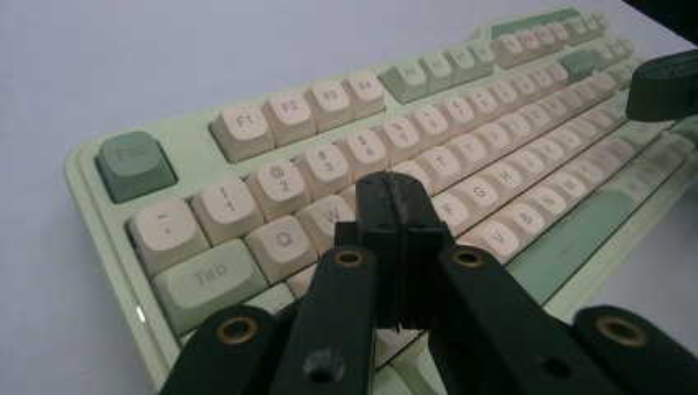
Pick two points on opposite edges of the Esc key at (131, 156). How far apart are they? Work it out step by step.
Real span ≈ 2.0 cm
Endpoints: (123, 133), (145, 195)
Span in the image = sqrt((145 - 123)^2 + (195 - 133)^2) = 66 px
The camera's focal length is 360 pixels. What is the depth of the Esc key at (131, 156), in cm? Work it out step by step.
Depth = focal length * real span / span in the image = 360 * 2.0 / 66 = 10.9 cm
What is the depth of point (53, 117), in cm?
15.5
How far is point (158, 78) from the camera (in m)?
0.184
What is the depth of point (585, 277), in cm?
14.3
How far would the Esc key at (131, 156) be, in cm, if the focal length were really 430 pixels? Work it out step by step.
Depth = focal length * real span / span in the image = 430 * 2.0 / 66 = 13.0 cm
